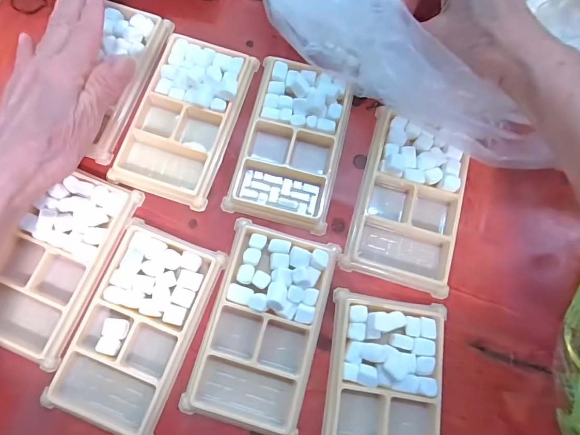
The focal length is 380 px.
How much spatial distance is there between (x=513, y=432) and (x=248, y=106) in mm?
302

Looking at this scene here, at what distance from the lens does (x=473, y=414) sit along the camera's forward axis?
0.900 ft

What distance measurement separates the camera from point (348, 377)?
0.863ft

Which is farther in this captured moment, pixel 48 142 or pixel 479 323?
pixel 479 323

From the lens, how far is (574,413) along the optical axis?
278 mm

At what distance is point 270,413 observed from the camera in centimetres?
26.0

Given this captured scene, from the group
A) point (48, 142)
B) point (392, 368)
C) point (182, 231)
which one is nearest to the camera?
point (48, 142)

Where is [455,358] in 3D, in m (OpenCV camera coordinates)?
(0.115, 0.099, 0.282)

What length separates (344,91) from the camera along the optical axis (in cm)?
31.4

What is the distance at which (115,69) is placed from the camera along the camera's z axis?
0.24 metres

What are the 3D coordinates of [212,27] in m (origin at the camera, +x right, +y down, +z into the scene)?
(-0.069, -0.166, 0.331)

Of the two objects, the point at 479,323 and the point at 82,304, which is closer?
the point at 82,304

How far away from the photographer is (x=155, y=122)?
306 millimetres

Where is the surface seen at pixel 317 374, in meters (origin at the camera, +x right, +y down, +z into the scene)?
(0.019, 0.109, 0.271)

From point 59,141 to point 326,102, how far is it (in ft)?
0.63

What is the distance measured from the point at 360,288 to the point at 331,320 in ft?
0.11

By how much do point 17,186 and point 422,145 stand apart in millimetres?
280

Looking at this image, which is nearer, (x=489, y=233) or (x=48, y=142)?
(x=48, y=142)

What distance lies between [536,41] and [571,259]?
162mm

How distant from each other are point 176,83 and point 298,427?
10.60 inches

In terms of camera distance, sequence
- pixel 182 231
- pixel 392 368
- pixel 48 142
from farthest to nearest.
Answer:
pixel 182 231 → pixel 392 368 → pixel 48 142

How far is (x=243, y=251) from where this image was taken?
0.28 meters

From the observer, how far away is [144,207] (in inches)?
11.32
